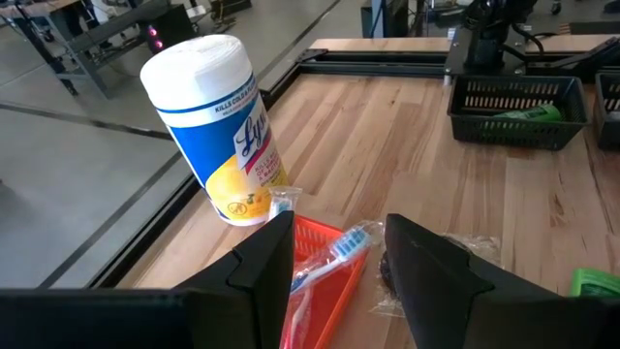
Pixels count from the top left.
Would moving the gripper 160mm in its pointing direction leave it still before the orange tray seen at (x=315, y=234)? yes
